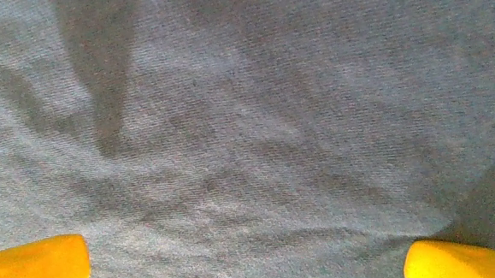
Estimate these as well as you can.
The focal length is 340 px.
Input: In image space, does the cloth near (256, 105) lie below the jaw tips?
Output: No
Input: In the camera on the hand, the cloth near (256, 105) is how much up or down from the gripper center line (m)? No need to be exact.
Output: Up by 0.04 m
